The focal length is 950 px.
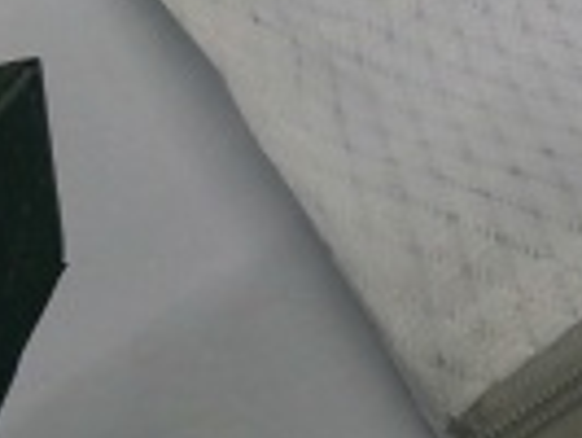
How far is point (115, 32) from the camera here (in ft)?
0.528

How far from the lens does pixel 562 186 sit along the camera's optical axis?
141 millimetres

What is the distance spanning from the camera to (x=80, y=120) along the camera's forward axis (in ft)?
0.504

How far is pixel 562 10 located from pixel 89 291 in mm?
89

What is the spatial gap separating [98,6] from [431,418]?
0.290 feet

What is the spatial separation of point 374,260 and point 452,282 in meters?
0.012

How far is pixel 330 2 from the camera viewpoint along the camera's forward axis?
158 mm

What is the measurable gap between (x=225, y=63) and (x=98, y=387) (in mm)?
53

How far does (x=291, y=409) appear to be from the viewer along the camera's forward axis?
134 mm

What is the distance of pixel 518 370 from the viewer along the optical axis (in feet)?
0.431

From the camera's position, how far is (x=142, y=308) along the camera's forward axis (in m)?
0.140

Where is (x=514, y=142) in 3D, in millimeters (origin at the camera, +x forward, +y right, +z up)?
(145, 34, 12)

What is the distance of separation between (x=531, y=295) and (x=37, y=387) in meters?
0.071

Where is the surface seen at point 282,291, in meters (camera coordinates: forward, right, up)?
(0.141, -0.001, -0.010)

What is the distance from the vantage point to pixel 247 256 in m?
0.144

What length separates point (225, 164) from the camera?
0.150 meters

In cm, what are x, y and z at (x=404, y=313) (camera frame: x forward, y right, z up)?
(13.5, 1.6, -1.3)
